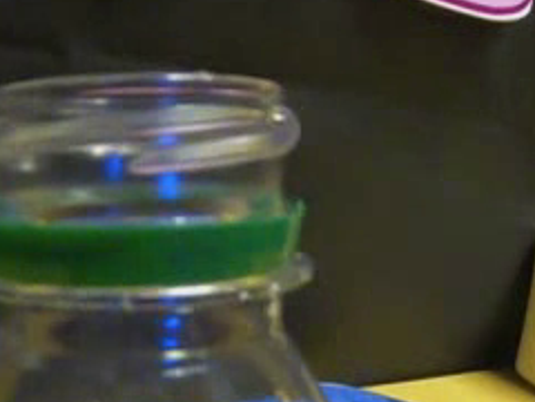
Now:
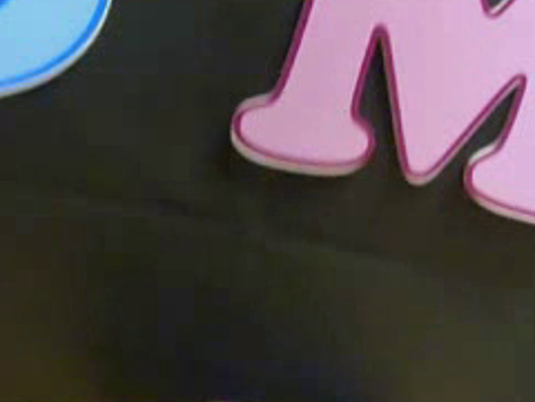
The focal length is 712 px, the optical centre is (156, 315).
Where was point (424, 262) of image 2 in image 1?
[327, 83]
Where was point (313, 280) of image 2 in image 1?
hidden
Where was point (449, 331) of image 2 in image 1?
[385, 188]
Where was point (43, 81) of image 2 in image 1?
out of view
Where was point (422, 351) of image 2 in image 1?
[355, 223]
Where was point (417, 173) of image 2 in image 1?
out of view
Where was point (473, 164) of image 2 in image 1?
out of view
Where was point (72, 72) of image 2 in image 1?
out of view
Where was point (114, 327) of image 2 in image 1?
out of view
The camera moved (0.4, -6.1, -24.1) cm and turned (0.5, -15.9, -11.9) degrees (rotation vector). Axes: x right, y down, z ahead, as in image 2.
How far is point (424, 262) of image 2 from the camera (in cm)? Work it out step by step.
In image 1: (327, 83)
Lens distortion: too large to triangulate
Depth by eye ~ 57.7 cm
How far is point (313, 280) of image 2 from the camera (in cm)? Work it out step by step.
In image 1: hidden, so can't triangulate
Depth by eye ~ 58.3 cm
